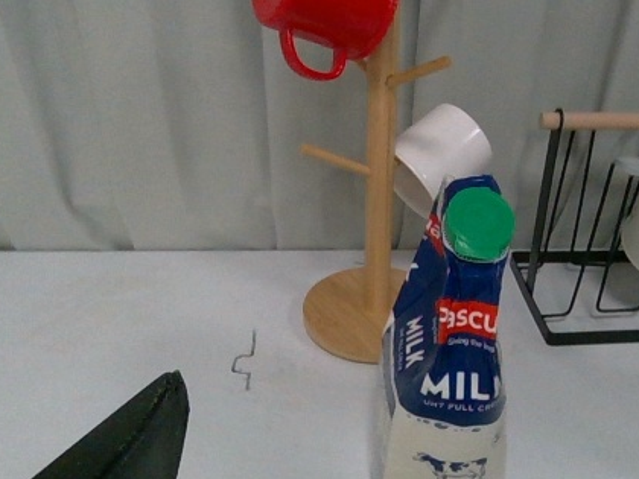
### the milk at column 446, row 365 or the point at column 203, row 367 nearer to camera
Tell me briefly.
the milk at column 446, row 365

### What's the range from the camera to the point at column 341, row 441? Answer in a sentence.
The point at column 341, row 441 sits about 41.4 centimetres away.

### camera to the point at column 163, row 101 longer than camera to the point at column 476, row 405? True or false?
true

